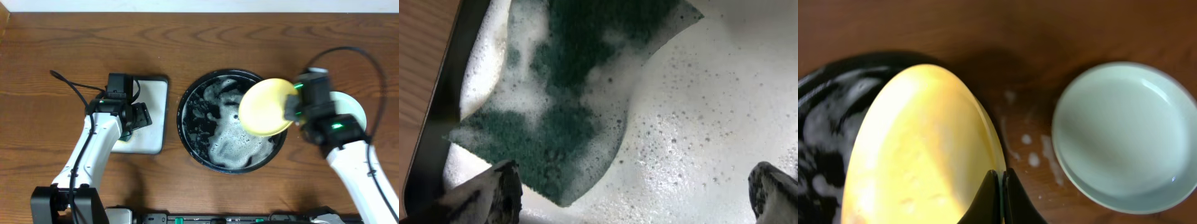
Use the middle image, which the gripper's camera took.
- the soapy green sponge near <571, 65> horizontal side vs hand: left
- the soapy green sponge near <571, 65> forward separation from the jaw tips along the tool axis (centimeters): 5.5
